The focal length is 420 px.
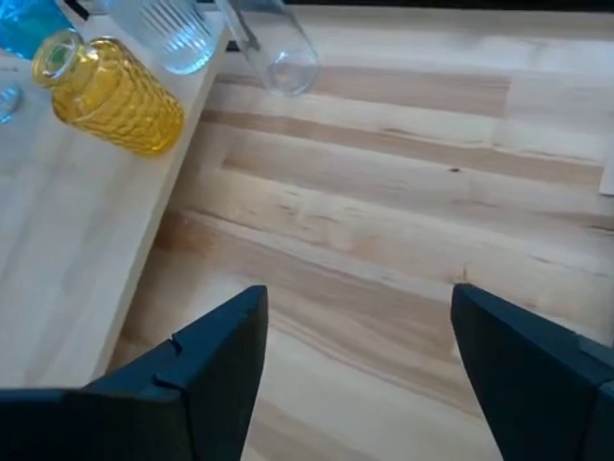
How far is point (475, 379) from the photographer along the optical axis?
9.2 cm

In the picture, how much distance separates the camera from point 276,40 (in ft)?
1.150

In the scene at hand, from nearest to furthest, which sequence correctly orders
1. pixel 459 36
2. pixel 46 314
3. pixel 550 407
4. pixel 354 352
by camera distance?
pixel 550 407
pixel 354 352
pixel 459 36
pixel 46 314

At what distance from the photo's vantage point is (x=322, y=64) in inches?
15.26

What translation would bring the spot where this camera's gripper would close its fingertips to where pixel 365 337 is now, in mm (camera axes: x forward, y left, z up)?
(196, -28, -60)

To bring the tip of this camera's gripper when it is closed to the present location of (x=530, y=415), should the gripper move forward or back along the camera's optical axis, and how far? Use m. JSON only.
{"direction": "back", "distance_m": 0.037}

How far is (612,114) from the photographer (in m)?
0.281

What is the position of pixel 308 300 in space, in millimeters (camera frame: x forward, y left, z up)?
(330, -2, -55)

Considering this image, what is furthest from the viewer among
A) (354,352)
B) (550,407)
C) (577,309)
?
(354,352)

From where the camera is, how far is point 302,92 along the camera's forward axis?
38.7cm

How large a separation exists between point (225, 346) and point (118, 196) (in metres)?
0.343

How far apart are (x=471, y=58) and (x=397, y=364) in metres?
0.251

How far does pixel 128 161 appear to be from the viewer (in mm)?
382

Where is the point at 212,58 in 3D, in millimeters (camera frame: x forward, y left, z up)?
(380, 85, 157)

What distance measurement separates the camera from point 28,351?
0.364 m

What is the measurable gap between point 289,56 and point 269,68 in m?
0.022

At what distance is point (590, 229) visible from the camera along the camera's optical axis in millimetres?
267

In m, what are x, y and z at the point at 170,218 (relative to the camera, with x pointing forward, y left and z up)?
(0.405, 0.131, 0.012)

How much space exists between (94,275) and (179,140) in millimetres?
137

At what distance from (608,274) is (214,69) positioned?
355 mm

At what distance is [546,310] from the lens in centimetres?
26.5

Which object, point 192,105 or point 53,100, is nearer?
point 53,100

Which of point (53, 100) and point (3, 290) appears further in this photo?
point (3, 290)

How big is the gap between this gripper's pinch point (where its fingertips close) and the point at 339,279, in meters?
0.217

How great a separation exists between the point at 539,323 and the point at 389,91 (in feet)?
1.015

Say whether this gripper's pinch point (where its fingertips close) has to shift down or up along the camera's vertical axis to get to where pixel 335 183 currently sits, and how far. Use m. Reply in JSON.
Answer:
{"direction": "up", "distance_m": 0.058}
